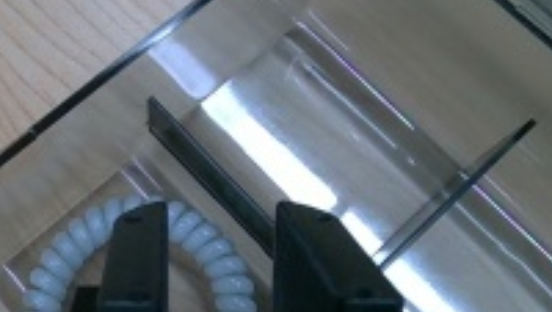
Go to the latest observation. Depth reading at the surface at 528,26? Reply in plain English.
I'd estimate 13.0 cm.
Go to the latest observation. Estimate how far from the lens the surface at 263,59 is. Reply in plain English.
I'd estimate 16.6 cm.
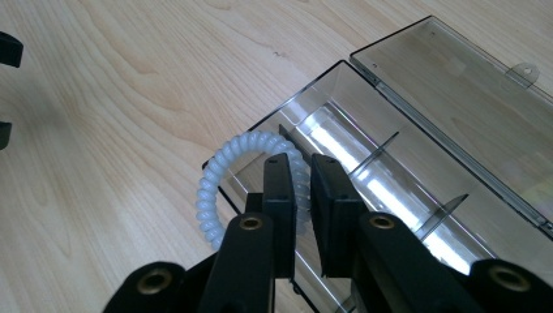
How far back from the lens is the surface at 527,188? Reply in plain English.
It's about 20.7 cm away.
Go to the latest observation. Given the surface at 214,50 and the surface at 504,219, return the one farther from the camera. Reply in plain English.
The more distant is the surface at 214,50.
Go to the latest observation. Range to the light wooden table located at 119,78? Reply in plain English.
Somewhere near 25.8 cm.
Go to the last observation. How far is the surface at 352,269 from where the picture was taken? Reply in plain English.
7.3 cm or so.
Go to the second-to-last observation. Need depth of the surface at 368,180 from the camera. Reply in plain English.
It's about 15.9 cm away.
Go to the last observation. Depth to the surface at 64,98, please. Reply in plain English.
Maybe 25.3 cm.
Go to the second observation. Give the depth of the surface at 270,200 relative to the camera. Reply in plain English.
Depth: 7.3 cm.
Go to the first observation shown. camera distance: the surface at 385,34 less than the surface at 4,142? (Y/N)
N
